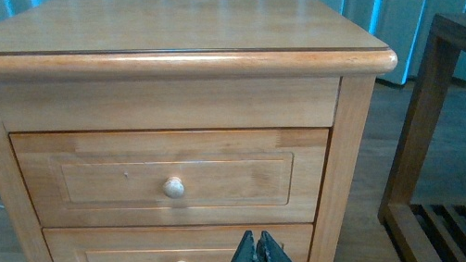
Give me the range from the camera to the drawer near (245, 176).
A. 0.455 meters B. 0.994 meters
A.

